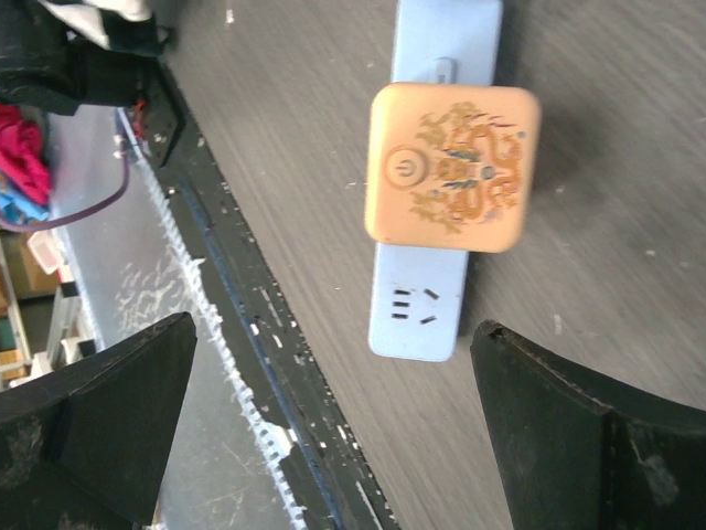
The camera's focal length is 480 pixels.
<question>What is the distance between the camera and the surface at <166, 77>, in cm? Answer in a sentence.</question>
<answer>From where the picture was taken, the surface at <166, 77> is about 46.9cm away.</answer>
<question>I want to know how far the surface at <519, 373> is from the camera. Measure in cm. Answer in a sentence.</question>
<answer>The surface at <519, 373> lies at roughly 11.0cm from the camera.</answer>
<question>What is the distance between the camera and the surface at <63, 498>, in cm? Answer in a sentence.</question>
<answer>From where the picture was taken, the surface at <63, 498> is about 8.2cm away.</answer>
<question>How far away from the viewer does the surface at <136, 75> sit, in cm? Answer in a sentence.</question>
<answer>Along the camera's viewing axis, the surface at <136, 75> is 47.0cm out.</answer>
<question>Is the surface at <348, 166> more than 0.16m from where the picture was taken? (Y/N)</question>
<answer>Y</answer>
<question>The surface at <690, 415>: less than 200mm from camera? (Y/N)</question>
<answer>Y</answer>
